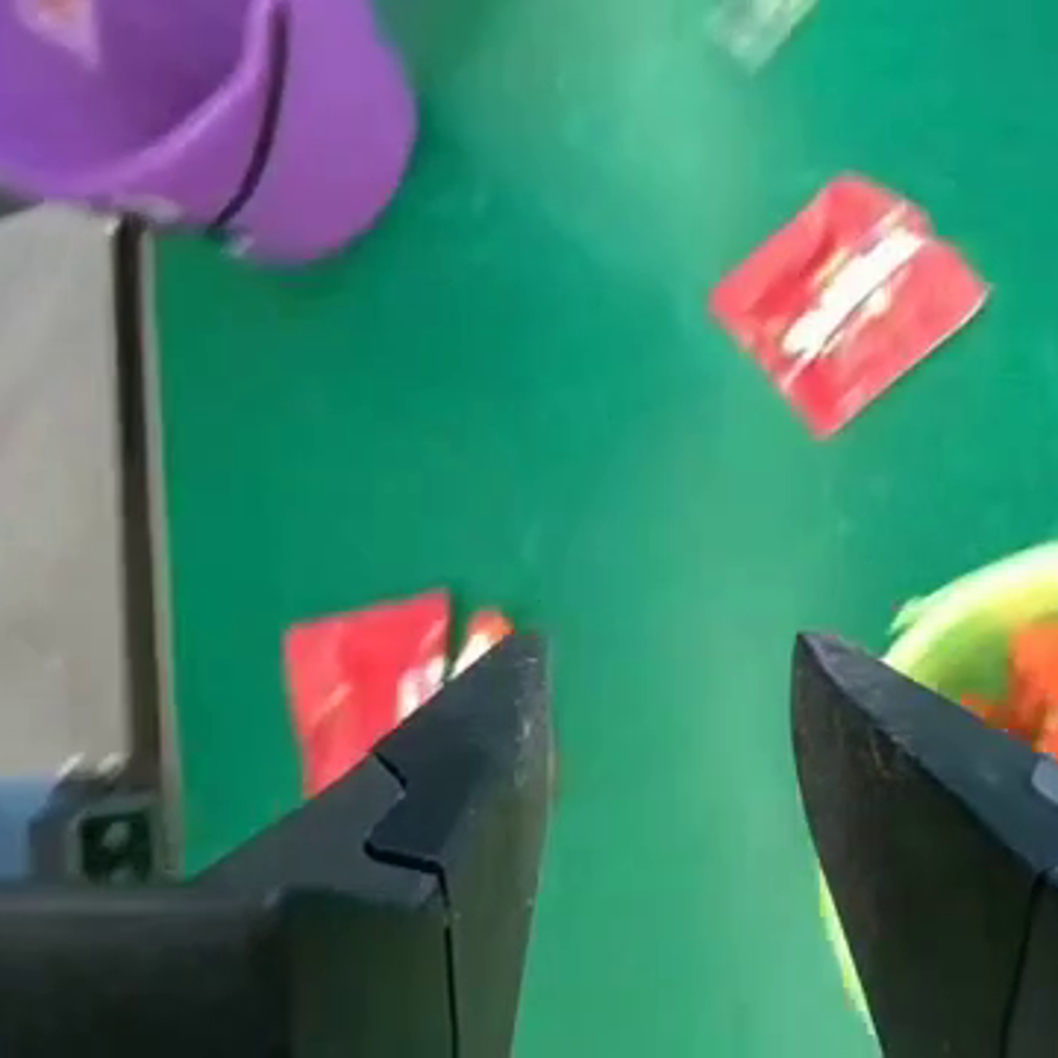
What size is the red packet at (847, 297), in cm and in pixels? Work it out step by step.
Actual size ≈ 7.8 cm
Edges: (765, 368), (927, 228)
Size in the image = √((927 - 765)² + (368 - 228)²) = 214 px
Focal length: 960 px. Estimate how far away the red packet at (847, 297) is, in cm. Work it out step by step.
Depth = focal length · actual size / size in the image = 960 · 7.8 / 214 = 35.0 cm
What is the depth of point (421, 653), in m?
0.384
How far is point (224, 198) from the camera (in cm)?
34.3
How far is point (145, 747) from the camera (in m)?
0.433
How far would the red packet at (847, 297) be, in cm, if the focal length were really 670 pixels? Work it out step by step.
Depth = focal length · actual size / size in the image = 670 · 7.8 / 214 = 24.4 cm
